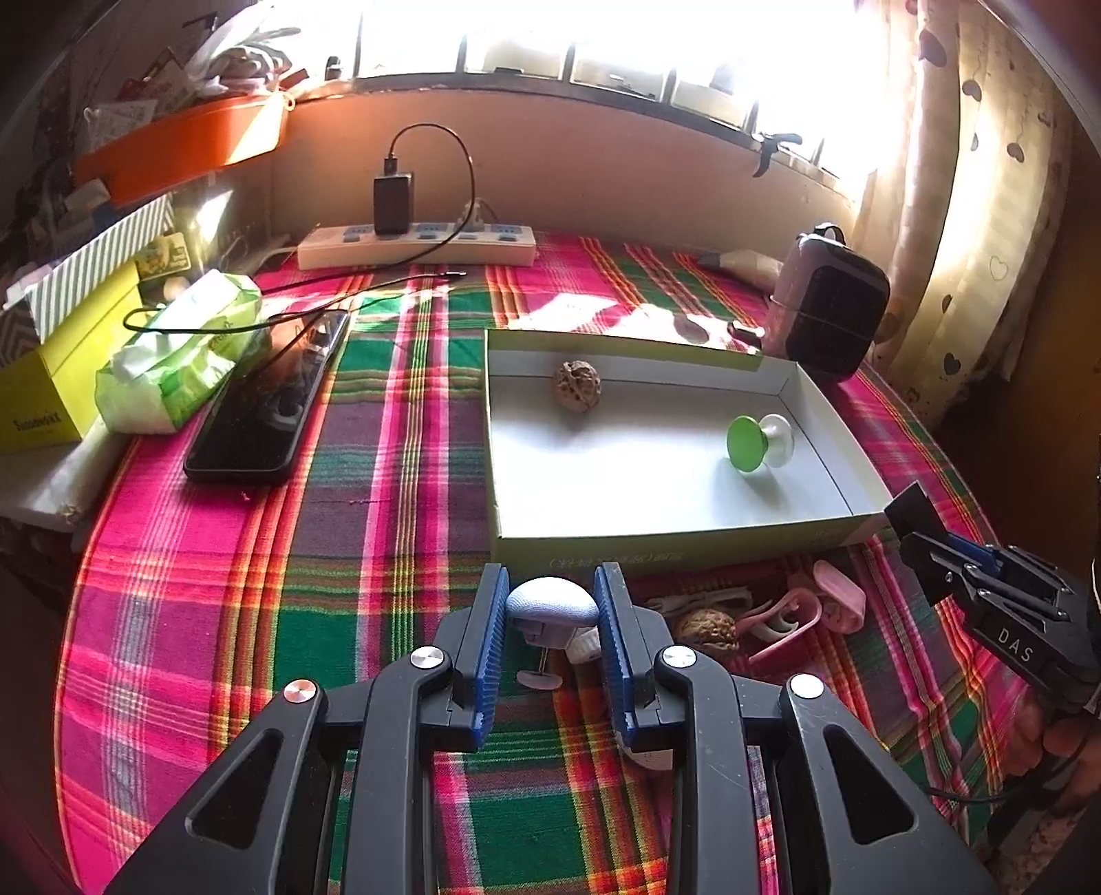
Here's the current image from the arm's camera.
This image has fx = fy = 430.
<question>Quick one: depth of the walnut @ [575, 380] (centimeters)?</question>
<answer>23.6</answer>
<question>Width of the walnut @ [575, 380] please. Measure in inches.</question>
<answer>1.1</answer>
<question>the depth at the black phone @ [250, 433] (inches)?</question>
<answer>7.5</answer>
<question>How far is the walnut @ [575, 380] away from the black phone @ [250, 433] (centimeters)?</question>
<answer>18.7</answer>
